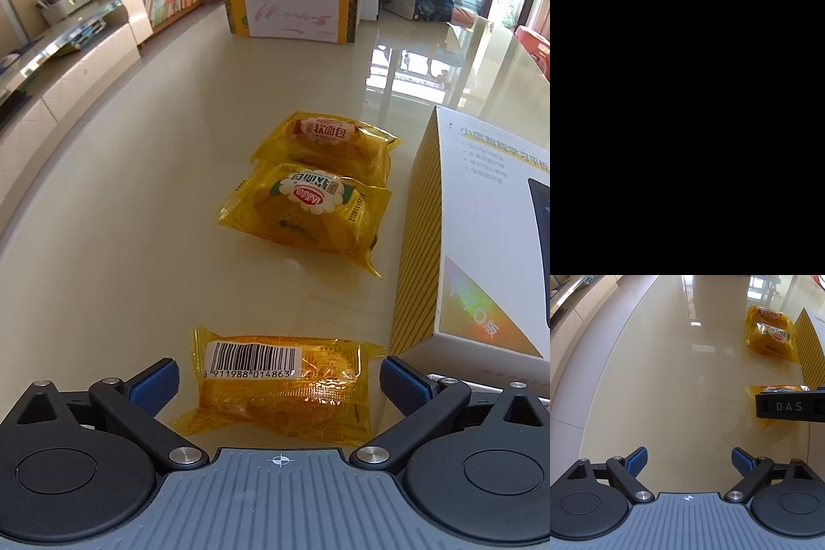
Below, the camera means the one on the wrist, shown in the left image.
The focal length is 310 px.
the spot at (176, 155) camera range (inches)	11
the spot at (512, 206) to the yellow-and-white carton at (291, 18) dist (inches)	15
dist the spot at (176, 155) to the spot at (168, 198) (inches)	2
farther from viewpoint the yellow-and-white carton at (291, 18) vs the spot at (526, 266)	yellow-and-white carton at (291, 18)
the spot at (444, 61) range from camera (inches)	14
